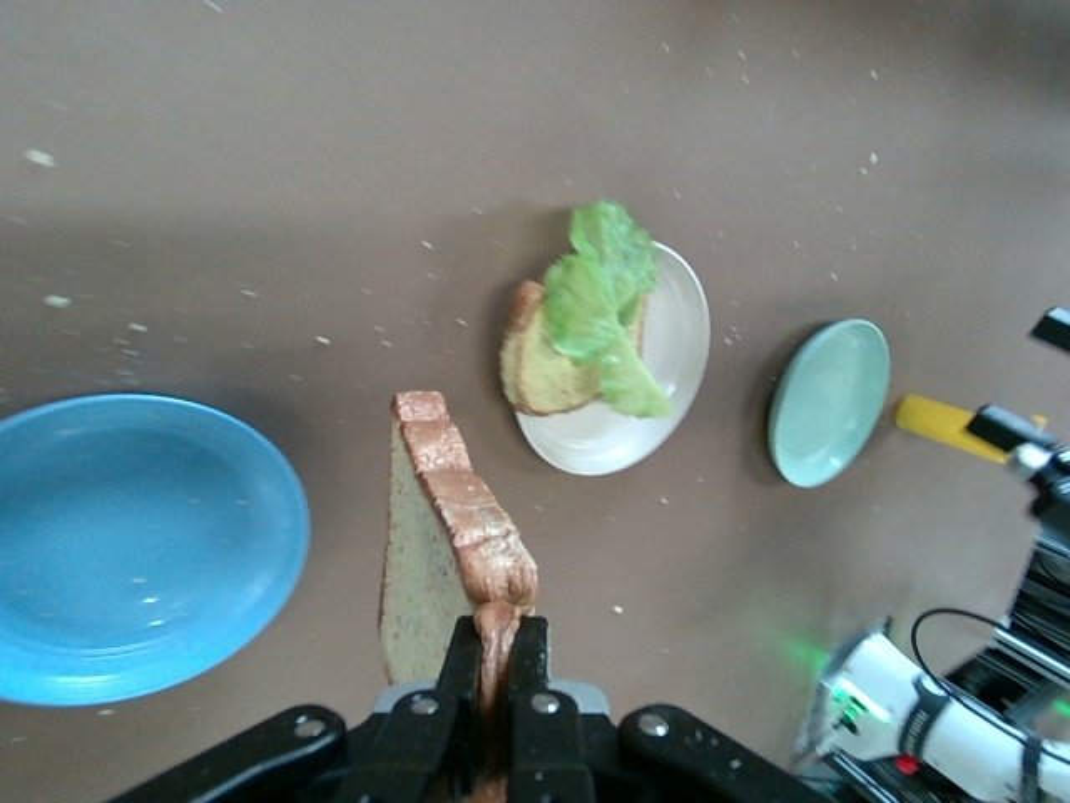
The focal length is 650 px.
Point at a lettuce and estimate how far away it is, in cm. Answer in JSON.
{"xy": [599, 283], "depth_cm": 44.0}
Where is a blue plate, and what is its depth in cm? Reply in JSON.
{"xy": [154, 517], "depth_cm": 38.6}
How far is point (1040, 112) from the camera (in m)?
0.803
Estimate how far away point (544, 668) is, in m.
0.134
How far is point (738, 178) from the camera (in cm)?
56.0
